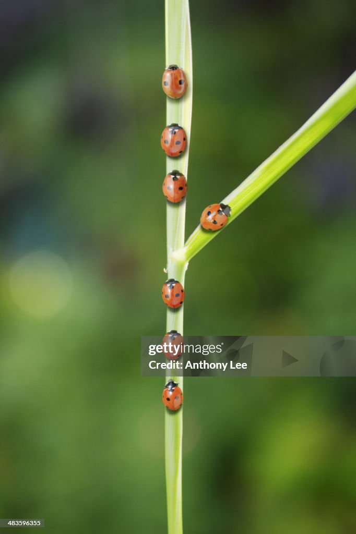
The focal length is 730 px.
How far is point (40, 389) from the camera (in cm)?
22.7
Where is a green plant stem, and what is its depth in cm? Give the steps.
Position in the image: (279, 161)
Edge pixels: (176, 259), (355, 88)
Apparent size = sqrt((355 - 176)^2 + (259 - 88)^2) = 248 px
Actual size ≈ 5.0 cm
Depth = focal length * actual size / apparent size = 730 * 5.0 / 248 = 14.7 cm
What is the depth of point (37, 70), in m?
0.216
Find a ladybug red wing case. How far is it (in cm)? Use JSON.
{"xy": [174, 82], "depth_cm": 15.6}
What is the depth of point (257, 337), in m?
0.210
